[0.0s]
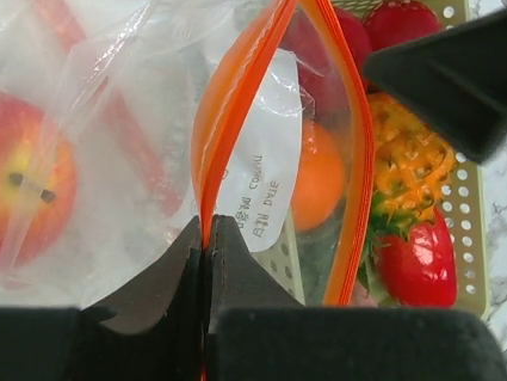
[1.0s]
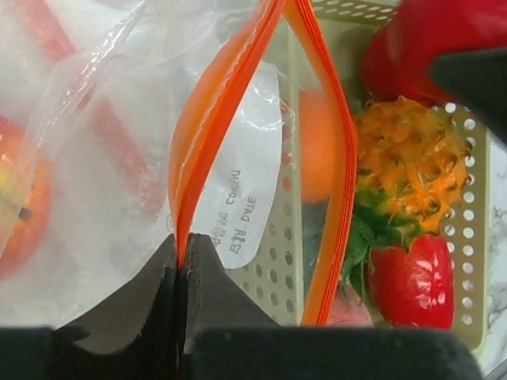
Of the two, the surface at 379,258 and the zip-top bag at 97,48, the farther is the surface at 379,258.
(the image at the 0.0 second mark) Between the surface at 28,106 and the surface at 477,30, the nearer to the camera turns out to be the surface at 477,30.
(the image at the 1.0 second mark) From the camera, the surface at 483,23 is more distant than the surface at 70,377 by 18.0 cm.
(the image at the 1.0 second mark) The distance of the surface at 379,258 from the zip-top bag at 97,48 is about 27.7 cm.
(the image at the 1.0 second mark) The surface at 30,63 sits 25.3 cm from the camera.
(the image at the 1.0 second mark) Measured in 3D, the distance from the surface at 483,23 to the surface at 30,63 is 22.8 cm.
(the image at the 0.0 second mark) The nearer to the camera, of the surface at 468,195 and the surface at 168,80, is the surface at 168,80.
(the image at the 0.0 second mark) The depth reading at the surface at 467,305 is 42.0 cm.
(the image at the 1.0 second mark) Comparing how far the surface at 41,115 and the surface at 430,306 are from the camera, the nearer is the surface at 41,115.
